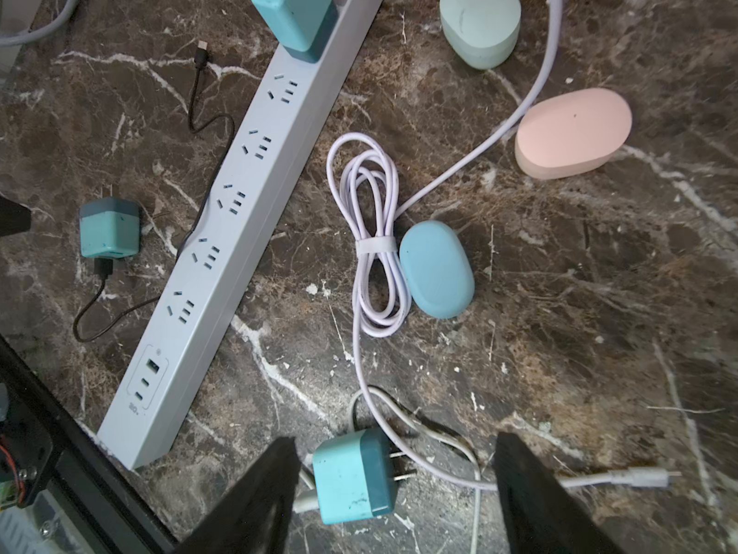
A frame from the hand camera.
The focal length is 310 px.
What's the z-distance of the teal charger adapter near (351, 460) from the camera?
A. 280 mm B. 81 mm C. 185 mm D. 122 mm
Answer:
C
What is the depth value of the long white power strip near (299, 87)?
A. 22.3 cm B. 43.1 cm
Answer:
A
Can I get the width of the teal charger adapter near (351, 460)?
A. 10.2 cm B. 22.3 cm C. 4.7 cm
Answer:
C
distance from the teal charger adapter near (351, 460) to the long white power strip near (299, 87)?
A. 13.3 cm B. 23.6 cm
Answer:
B
